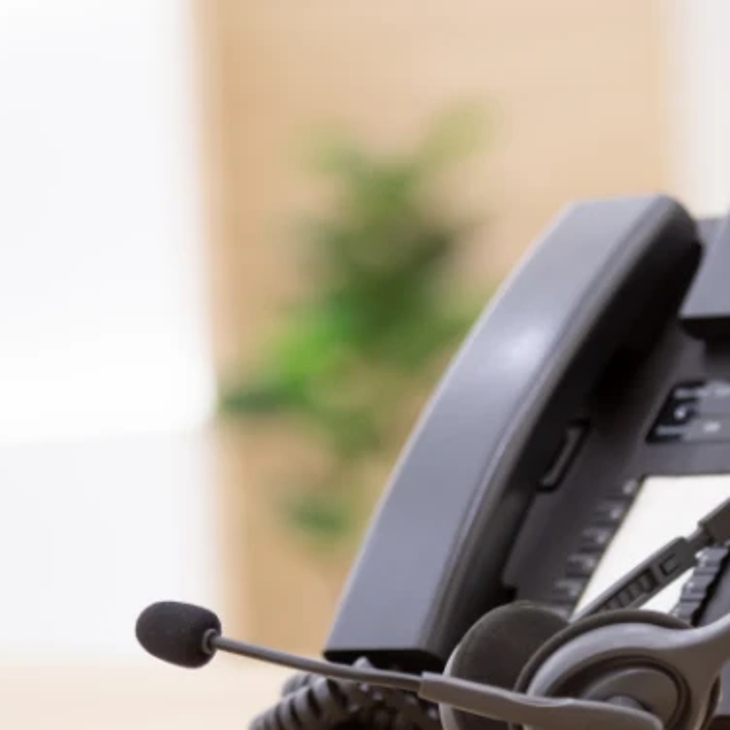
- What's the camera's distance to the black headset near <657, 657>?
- 79.1 cm
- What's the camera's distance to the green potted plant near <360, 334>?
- 435.8 cm
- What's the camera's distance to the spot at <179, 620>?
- 79.9 cm
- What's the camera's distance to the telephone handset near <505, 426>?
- 98.9 cm
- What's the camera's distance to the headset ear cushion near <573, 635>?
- 80.7 cm
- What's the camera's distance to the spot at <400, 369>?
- 433.9 cm
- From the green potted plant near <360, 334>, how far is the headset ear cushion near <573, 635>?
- 356.2 cm
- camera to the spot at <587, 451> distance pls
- 98.7 cm
